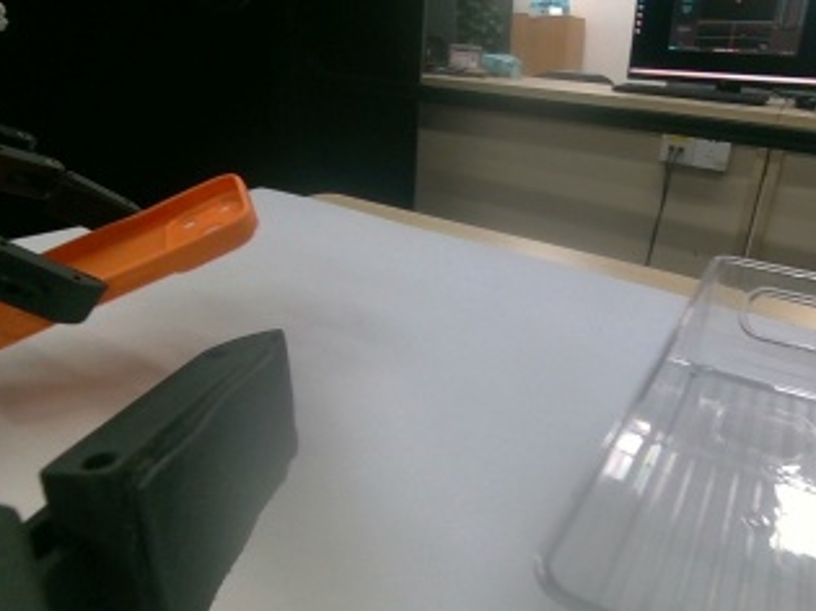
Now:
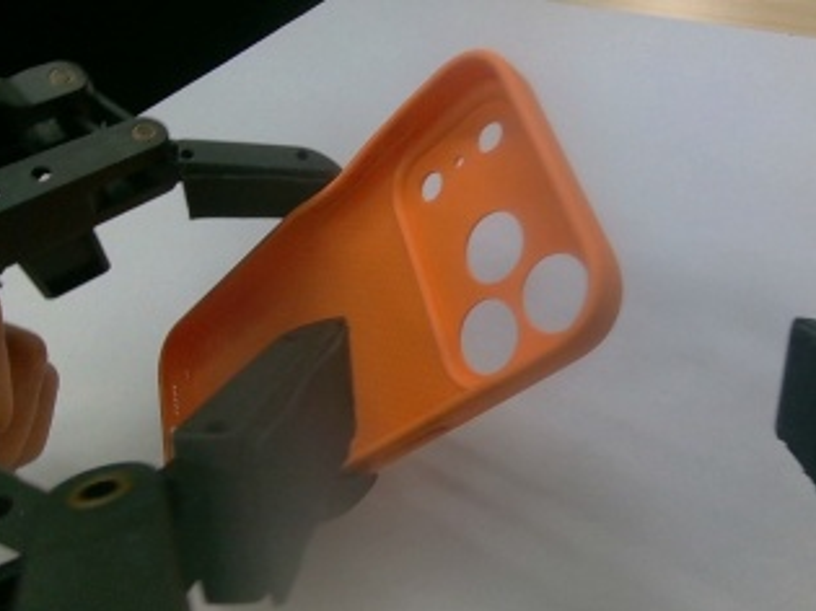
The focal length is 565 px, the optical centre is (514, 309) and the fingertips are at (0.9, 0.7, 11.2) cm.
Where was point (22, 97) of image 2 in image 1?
out of view
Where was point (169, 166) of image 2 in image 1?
[53, 182]
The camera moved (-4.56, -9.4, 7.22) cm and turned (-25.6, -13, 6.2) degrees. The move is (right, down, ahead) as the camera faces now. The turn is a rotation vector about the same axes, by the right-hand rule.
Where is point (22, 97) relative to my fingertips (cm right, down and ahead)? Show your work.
Same point in image 1: out of view, so can't triangulate
Depth ≈ 12.8 cm
Right of the camera ≈ -11.3 cm
Down from the camera ≈ -4.9 cm
Offset = (right, down, depth) - fingertips = (-11.3, -4.9, 12.8) - (0.9, 0.7, 11.2) = (-12.2, -5.6, 1.6) cm
Between the fingers? no
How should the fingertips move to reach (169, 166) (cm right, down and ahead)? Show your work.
Same point in image 1: (53, 182)
Lens distortion: small
With the camera's turn undone = (53, 182) rotated by (25.6, 13, -6.2) degrees = (150, -35)
Shift in y = -35 - 166 = -201 px
Pixels from centre = -35 - 309 = -344 px
Depth = (focal length · move down - pixels from centre · move ahead) / shift = (565 · (-9.4) - (-344) · 7.22) / (-201) = (-5311 - (-2483.68)) / (-201) = -2827.32 / (-201) = 14.1 cm
Right of the camera = (x - centre x) · depth / focal length = (169 - 514) · 14.1 / 565 = -8.6 cm
Down from the camera = (y - centre y) · depth / focal length = (166 - 309) · 14.1 / 565 = -3.6 cm
Offset = (right, down, depth) - fingertips = (-8.6, -3.6, 14.1) - (0.9, 0.7, 11.2) = (-9.5, -4.3, 2.9) cm
Between the fingers? no
